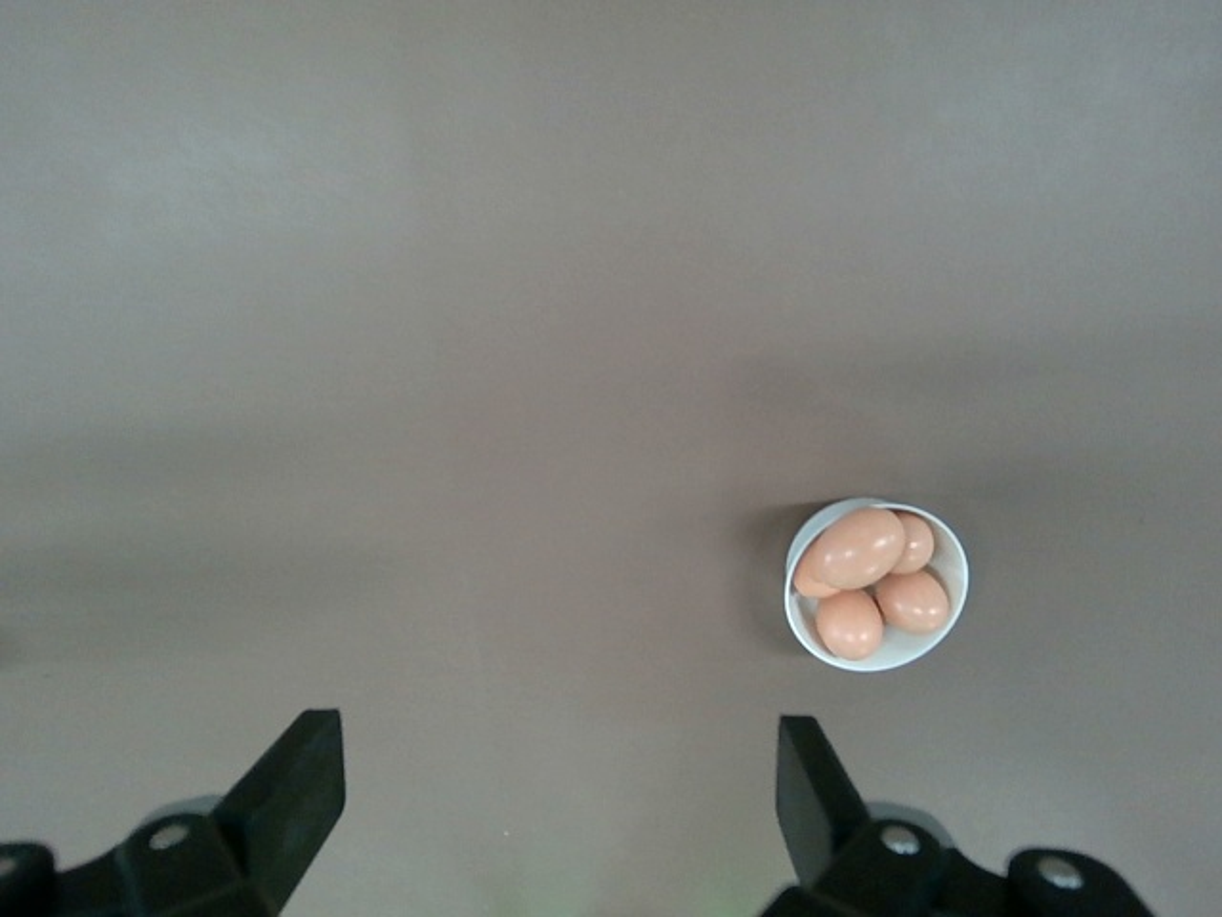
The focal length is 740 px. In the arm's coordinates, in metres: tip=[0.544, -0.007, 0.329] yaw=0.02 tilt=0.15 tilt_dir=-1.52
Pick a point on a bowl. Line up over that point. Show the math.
Bowl: at (879, 660)
Going straight down, the gripper lands at: (590, 416)
Offset right in the image ≈ 0.194 m
Offset up in the image ≈ -0.165 m
Image right, in the arm's axes = (cos(yaw), sin(yaw)) = (cos(0.02), sin(0.02)) = (1.000, 0.020)
Image up, in the arm's axes = (-sin(yaw), cos(yaw)) = (-0.020, 1.000)
Move = offset right × image right + offset up × image up = 0.194 × (1.000, 0.020) + (-0.165) × (-0.020, 1.000) = (0.197, -0.161) m
Goal = tip + move = (0.544, -0.007) + (0.197, -0.161) = (0.741, -0.168) m
Distance to move = √(0.197² + (-0.161)²) = 0.254 m
Lined up before moving (within 0.02 m)? 0.254 ≥ 0.02, so no
